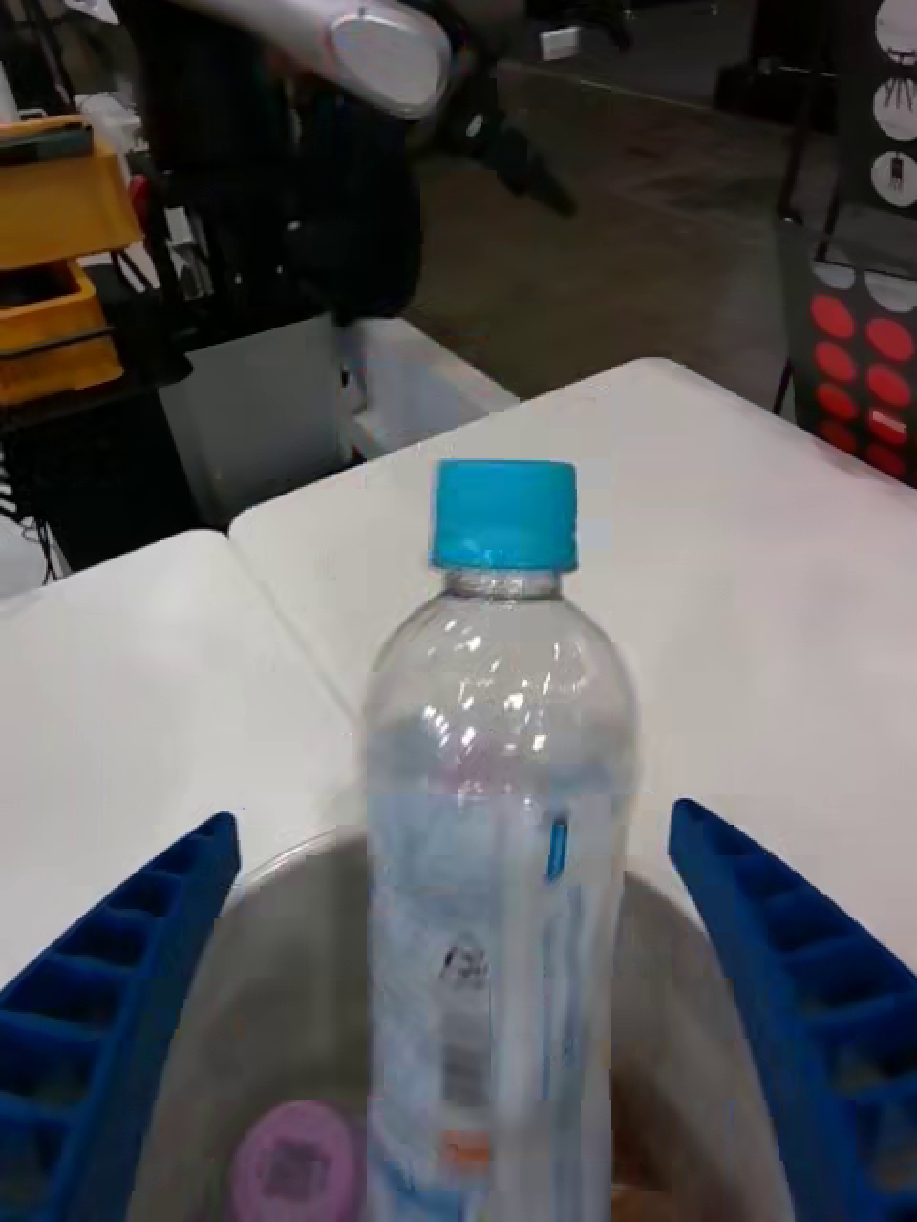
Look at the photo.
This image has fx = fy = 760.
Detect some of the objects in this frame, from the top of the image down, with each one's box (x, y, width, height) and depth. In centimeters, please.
1. yellow storage bin: [0, 116, 141, 155], 92.0 cm
2. yellow storage bin: [0, 263, 122, 144], 88.9 cm
3. gray round bin: [130, 834, 663, 388], 26.8 cm

